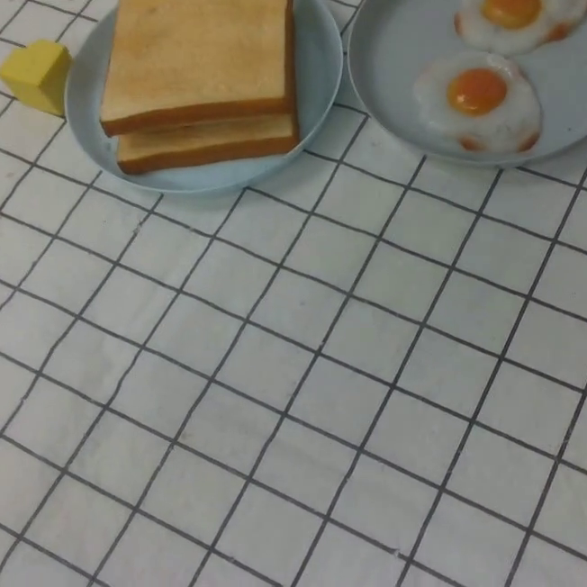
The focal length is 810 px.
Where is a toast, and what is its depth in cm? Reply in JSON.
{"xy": [202, 63], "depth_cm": 51.2}
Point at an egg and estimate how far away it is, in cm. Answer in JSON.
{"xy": [526, 4], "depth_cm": 54.4}
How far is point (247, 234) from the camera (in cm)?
50.6
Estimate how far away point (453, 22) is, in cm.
55.3
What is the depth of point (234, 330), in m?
0.48
